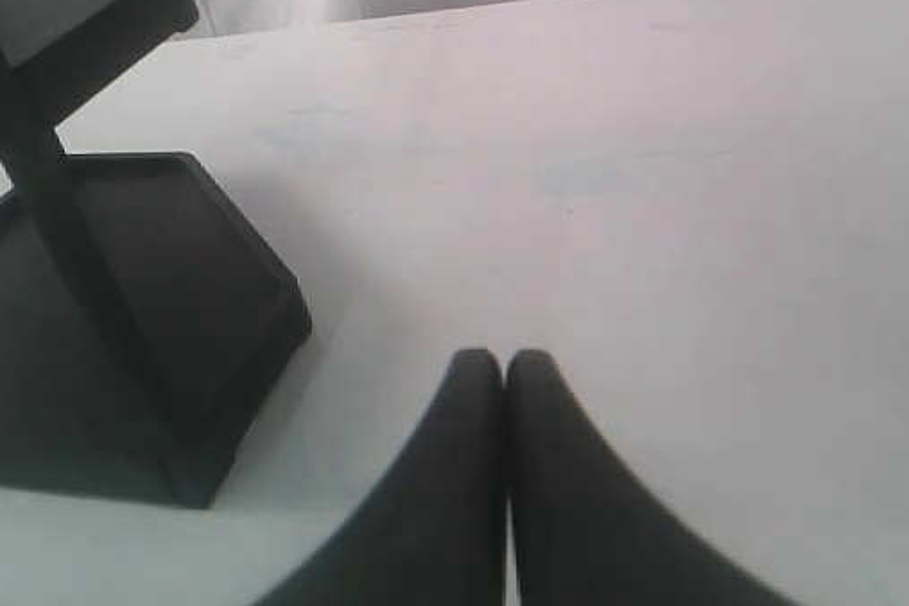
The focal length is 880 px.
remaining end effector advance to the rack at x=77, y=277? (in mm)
128 millimeters

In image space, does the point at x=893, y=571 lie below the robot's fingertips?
Yes

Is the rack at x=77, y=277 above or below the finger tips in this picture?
Above

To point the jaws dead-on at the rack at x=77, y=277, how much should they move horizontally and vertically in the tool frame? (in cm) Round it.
Left 12 centimeters, then down 4 centimeters

